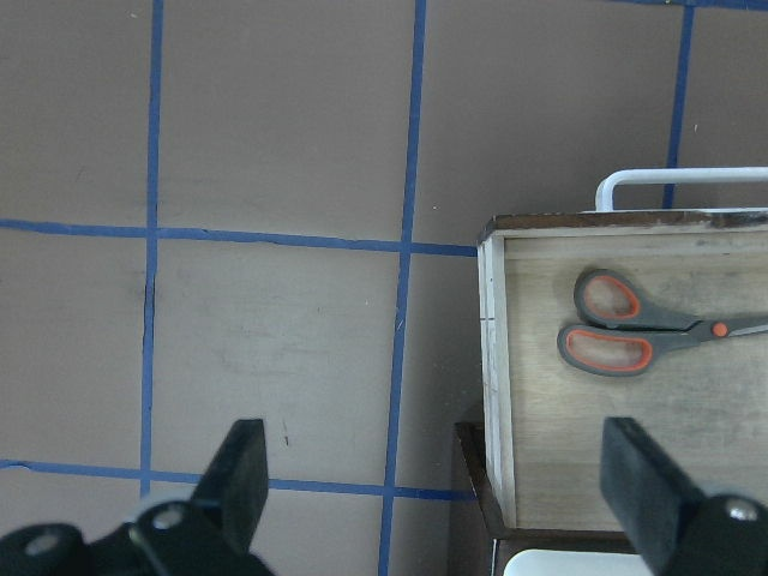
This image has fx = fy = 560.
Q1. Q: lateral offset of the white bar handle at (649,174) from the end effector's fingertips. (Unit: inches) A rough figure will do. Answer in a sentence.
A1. The off-center distance of the white bar handle at (649,174) from the gripper centerline is 6 inches to the right.

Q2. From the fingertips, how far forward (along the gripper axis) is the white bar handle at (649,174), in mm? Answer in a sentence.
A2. Along the tool axis, the white bar handle at (649,174) sits beyond the tool tip by 253 millimeters.

